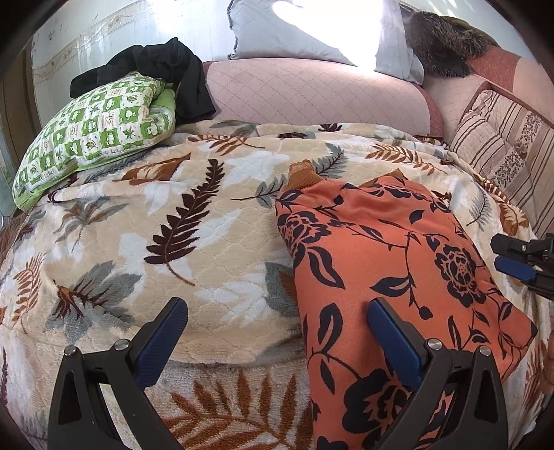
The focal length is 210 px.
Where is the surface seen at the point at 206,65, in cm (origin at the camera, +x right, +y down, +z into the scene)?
(-18.9, -46.9, 41.2)

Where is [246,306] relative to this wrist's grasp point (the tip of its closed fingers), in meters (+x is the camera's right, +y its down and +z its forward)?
(-0.026, 0.025, 0.046)

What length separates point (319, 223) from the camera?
0.174m

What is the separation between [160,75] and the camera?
362 mm

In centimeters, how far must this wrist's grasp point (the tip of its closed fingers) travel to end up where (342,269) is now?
4.5

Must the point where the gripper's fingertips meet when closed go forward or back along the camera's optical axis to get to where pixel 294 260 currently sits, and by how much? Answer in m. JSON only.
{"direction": "forward", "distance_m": 0.033}

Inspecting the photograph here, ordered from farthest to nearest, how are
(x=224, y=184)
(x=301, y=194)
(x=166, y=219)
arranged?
(x=224, y=184) → (x=166, y=219) → (x=301, y=194)

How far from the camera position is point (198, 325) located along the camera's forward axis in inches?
6.35

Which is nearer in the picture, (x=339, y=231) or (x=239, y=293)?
(x=339, y=231)

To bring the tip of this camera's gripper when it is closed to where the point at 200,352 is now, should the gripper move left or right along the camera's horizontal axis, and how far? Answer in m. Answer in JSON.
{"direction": "left", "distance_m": 0.056}

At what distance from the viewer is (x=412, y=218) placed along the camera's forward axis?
189 millimetres

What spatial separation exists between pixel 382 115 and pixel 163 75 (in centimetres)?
58.0

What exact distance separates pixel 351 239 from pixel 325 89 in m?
0.453

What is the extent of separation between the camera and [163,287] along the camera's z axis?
18.3cm

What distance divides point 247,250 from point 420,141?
574 millimetres

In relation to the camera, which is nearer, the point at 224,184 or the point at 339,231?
the point at 339,231

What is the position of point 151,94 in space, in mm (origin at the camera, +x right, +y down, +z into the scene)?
(-271, -314, 326)

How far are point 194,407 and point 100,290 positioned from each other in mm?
161

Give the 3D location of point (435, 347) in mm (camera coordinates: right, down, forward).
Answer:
(63, 43, 59)

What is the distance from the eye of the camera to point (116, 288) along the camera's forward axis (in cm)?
17.6

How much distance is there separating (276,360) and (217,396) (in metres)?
0.053

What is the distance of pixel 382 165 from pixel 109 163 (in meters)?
0.564

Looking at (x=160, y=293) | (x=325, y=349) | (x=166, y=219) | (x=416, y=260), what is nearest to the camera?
(x=325, y=349)

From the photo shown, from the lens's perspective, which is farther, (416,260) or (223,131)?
(223,131)

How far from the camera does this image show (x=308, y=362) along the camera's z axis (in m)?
0.118

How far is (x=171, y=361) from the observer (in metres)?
0.133

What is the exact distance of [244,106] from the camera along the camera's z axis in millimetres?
421
